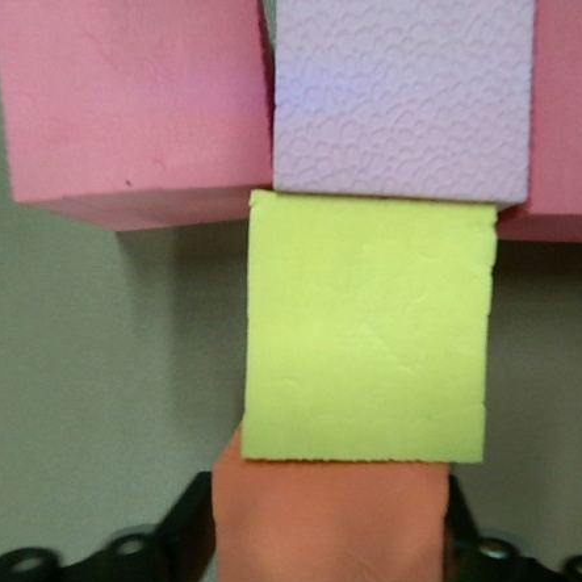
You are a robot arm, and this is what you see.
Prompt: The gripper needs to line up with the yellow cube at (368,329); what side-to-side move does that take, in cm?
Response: right: 1.3

